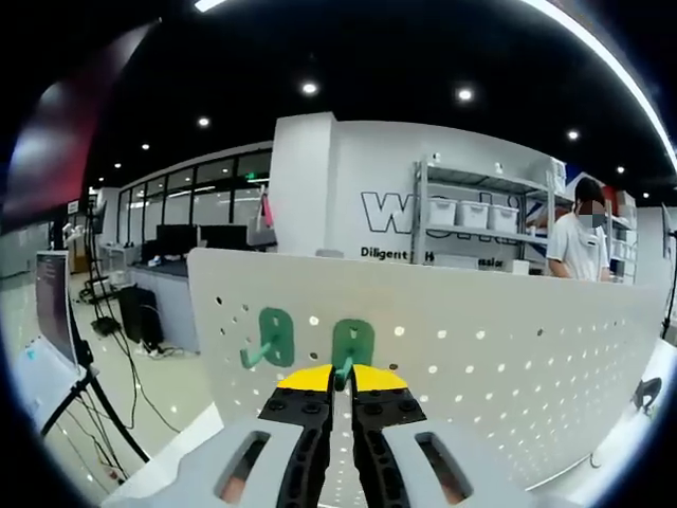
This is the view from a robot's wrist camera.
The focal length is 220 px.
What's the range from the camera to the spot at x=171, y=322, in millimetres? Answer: Approximately 1632mm.
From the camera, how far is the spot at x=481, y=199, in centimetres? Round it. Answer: Somewhere near 223cm.
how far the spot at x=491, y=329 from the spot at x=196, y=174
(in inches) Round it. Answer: Estimated: 185in.
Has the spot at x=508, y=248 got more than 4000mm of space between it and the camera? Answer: no
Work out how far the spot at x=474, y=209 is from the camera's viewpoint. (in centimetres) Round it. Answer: The camera is 174cm from the spot at x=474, y=209.
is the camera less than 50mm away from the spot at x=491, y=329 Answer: no
